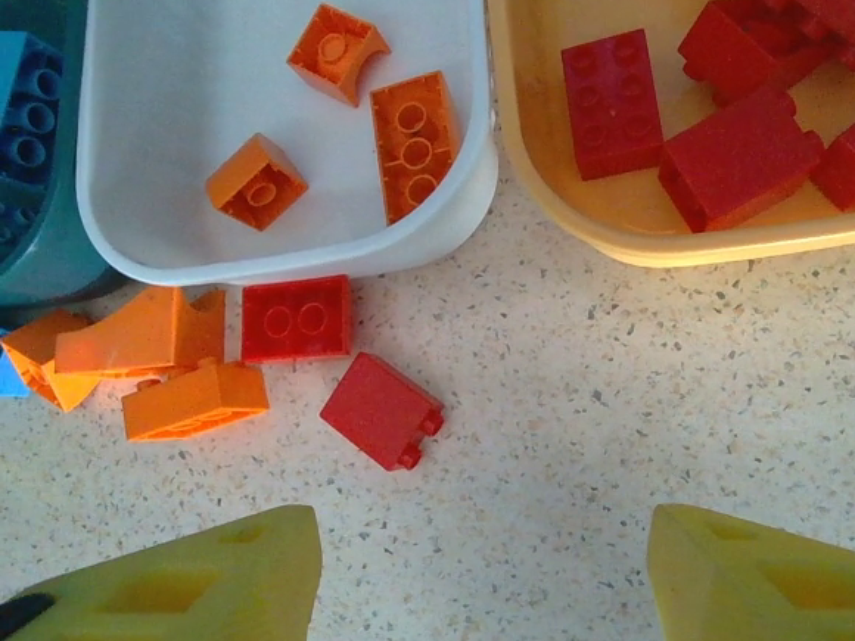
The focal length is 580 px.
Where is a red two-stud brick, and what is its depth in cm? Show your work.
Location: (608, 71)
Edge pixels: (600, 41), (623, 171)
Apparent size = sqrt((623 - 600)**2 + (171 - 41)**2) = 132 px
Actual size ~ 5.0 cm
Distance = focal length * actual size / apparent size = 580 * 5.0 / 132 = 22.0 cm
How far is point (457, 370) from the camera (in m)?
0.24
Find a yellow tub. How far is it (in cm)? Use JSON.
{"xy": [549, 5], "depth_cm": 24.3}
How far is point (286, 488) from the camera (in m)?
0.25
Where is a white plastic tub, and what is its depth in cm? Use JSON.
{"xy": [192, 40], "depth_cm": 27.8}
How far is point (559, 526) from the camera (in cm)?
21.6
